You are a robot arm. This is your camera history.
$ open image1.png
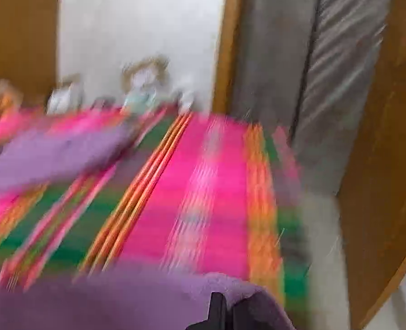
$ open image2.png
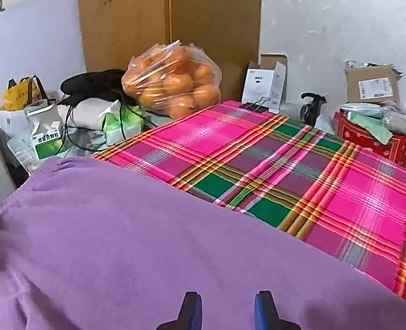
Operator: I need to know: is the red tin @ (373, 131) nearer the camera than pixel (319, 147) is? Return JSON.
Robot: {"estimate": false}
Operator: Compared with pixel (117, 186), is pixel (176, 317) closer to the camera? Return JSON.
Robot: {"estimate": true}
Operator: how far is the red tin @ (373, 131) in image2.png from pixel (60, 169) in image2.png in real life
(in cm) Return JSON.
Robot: {"estimate_cm": 90.2}
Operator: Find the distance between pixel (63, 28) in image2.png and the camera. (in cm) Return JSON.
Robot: {"estimate_cm": 133.7}
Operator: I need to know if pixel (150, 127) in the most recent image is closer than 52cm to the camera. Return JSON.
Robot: {"estimate": false}
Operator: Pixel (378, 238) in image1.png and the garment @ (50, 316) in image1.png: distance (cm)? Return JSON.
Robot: {"estimate_cm": 105.0}
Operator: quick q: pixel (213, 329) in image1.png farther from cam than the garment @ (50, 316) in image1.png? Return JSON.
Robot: {"estimate": false}
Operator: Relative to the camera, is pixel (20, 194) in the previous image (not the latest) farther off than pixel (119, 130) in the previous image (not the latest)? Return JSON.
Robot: {"estimate": false}
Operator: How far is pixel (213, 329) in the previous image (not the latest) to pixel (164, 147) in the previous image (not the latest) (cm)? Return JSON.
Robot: {"estimate_cm": 38.8}
